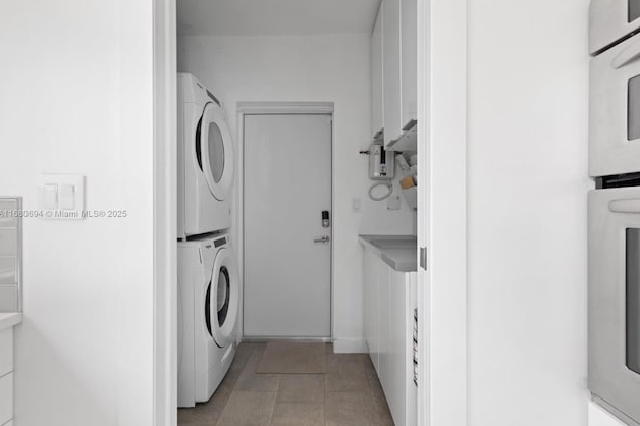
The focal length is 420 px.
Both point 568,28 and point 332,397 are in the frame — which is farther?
point 332,397

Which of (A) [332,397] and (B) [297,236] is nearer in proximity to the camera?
(A) [332,397]

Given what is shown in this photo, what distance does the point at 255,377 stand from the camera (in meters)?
2.78

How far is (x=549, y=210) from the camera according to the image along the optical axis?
1.16m

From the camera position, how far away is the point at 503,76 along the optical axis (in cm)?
116

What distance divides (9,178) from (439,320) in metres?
1.23

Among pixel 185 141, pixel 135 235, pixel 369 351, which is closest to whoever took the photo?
pixel 135 235

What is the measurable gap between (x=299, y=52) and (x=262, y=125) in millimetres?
675

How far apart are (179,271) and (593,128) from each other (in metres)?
2.01

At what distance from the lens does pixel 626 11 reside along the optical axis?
3.30 feet

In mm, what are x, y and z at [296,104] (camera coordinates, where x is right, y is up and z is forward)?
(-198, 898, 3470)

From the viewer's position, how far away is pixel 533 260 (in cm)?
116

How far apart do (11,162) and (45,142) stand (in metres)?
0.11

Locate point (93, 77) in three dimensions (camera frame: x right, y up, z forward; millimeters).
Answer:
(-622, 370, 1152)

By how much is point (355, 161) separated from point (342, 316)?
4.12 feet

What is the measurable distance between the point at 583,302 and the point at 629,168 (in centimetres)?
39

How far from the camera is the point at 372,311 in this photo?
2.75 metres

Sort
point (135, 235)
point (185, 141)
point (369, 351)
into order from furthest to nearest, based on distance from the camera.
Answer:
point (369, 351)
point (185, 141)
point (135, 235)

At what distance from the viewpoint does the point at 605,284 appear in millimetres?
1074

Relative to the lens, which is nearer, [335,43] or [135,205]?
[135,205]

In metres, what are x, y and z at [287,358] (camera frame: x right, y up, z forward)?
(-0.24, -1.10, 3.16)

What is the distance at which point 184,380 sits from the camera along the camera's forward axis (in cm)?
232

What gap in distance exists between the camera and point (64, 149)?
1.15 m
